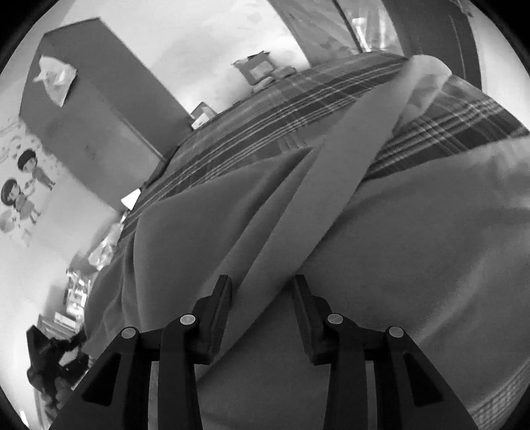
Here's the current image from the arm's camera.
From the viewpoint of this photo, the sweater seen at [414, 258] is 9.2 cm away.
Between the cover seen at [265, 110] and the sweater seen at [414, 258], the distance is 37.7 cm.
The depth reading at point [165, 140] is 107.4 cm.
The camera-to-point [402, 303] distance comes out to 8.4 cm.
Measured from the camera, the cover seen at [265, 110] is 35.9 cm away.
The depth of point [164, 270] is 15.1 cm.
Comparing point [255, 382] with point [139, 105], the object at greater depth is point [139, 105].
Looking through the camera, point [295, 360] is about 9.4 cm away.
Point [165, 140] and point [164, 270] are 120.9 cm apart.
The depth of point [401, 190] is 11.4 cm.
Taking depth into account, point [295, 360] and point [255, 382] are 2.9 cm apart.
